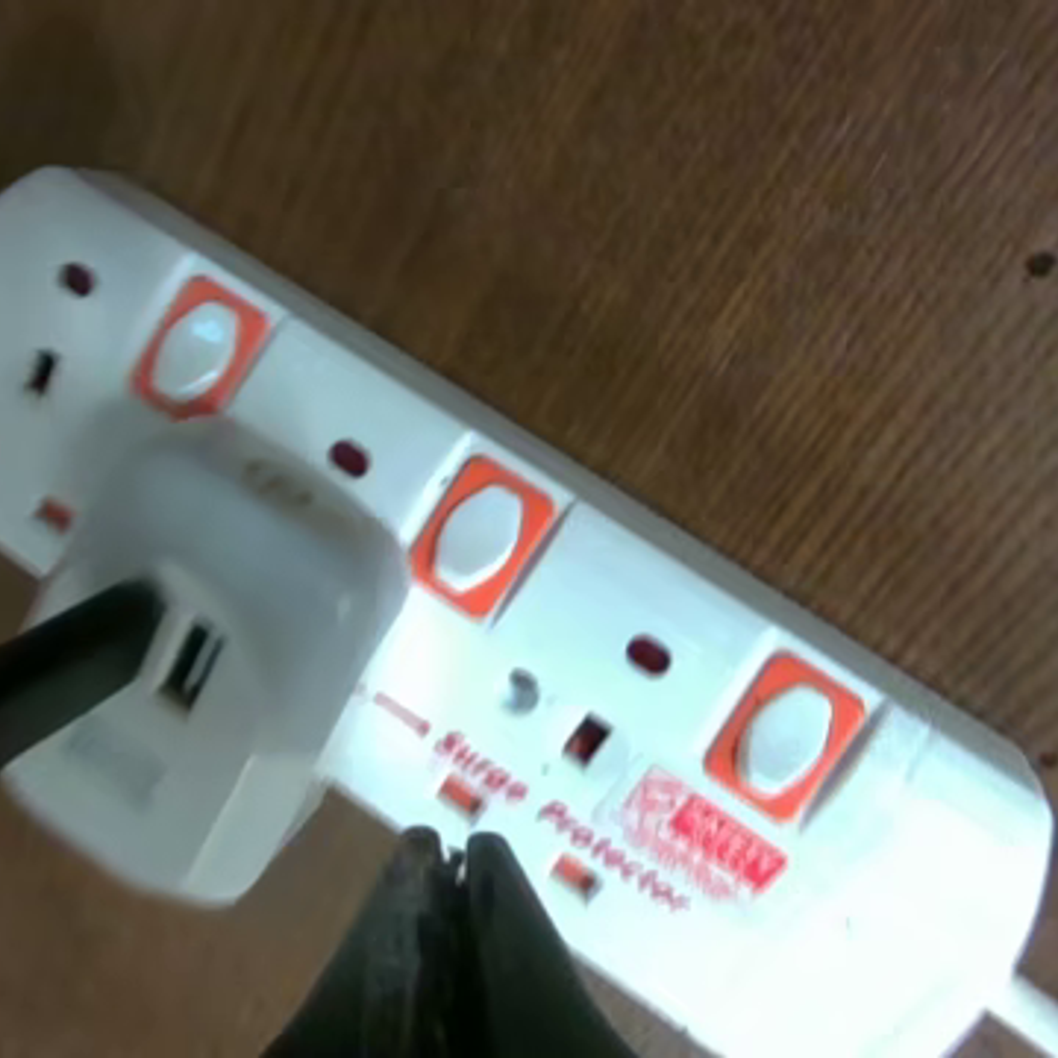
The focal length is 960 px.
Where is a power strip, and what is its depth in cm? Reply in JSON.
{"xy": [774, 824], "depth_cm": 14.5}
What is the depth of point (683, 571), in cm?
14.6
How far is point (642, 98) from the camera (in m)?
0.152
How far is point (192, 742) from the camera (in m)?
0.133
